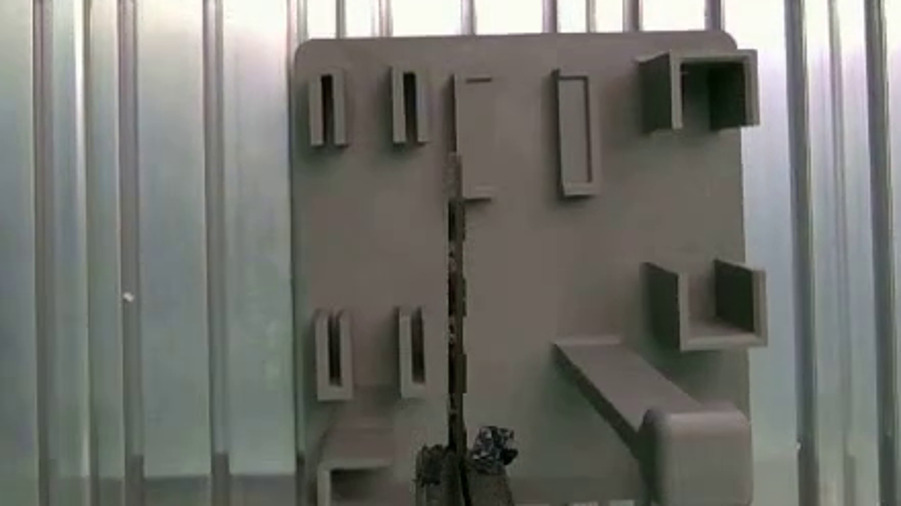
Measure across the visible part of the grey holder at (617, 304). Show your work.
Real size ≈ 21.5 cm
Edge pixels: (525, 38), (535, 503)
Size in pixels = √((535 − 525)² + (503 − 38)²) = 465 px
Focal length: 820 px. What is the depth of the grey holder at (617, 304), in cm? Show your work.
Distance from the camera = focal length × real size / size in pixels = 820 × 21.5 / 465 = 37.9 cm
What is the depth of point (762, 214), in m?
0.38
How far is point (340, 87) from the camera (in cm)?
35.3
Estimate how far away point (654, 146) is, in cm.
37.7
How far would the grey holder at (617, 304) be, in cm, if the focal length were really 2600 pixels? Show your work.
Distance from the camera = focal length × real size / size in pixels = 2600 × 21.5 / 465 = 120.2 cm
